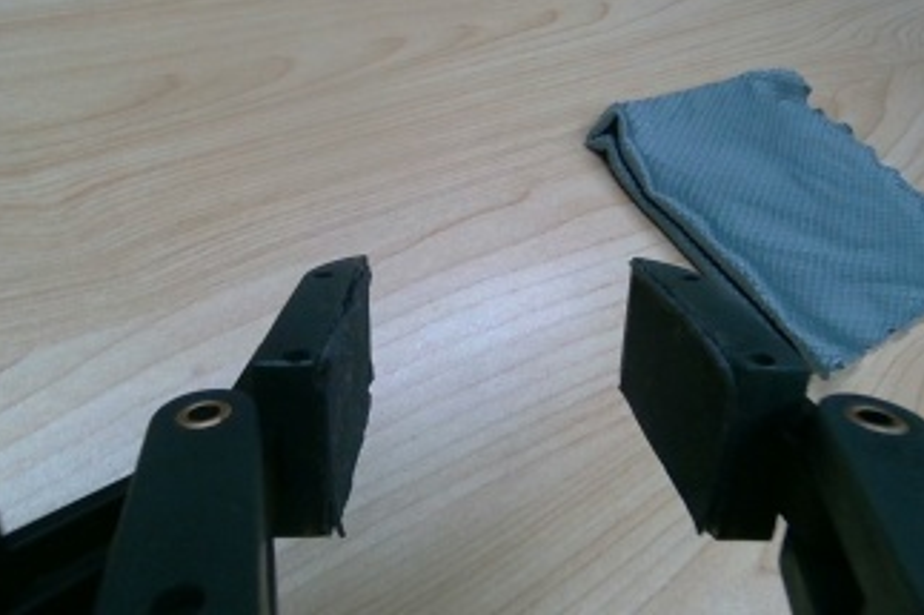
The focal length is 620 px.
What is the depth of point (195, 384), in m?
0.153
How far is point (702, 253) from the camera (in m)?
0.210
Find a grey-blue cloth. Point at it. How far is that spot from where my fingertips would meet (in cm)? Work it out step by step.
Where the fingertips would meet: at (494, 307), depth ≈ 11.2 cm
Grey-blue cloth: at (773, 195), depth ≈ 23.7 cm
Ahead = object depth - fingertip depth = 23.7 - 11.2 = 12.5 cm
Right of the fingertips ≈ 12.0 cm
Down from the fingertips ≈ -3.6 cm
Straight-line distance = √(ahead² + right² + down²) = √(12.5² + 12.0² + (-3.6)²) = 17.7 cm
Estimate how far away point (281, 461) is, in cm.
7.5
